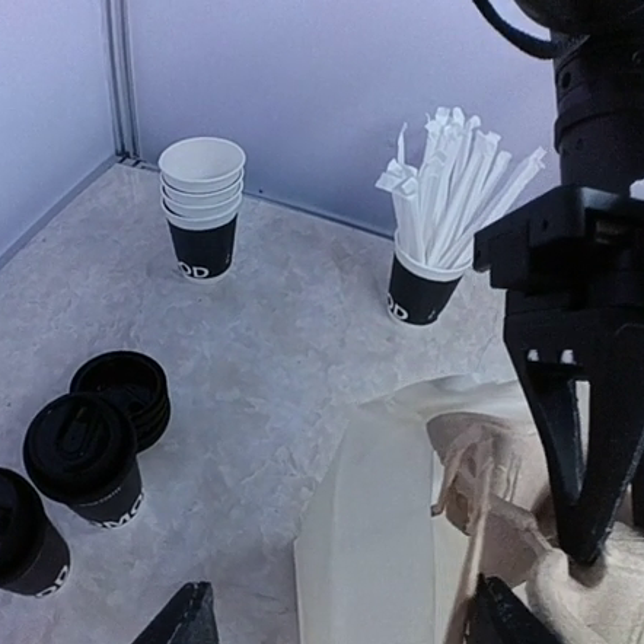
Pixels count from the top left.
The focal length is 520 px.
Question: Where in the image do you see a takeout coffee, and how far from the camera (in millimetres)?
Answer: (83, 459), 324 mm

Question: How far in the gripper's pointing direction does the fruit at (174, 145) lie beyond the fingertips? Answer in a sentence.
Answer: This photo doesn't show any fruit.

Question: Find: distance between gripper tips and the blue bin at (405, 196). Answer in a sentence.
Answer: I don't see the blue bin anywhere in the frame.

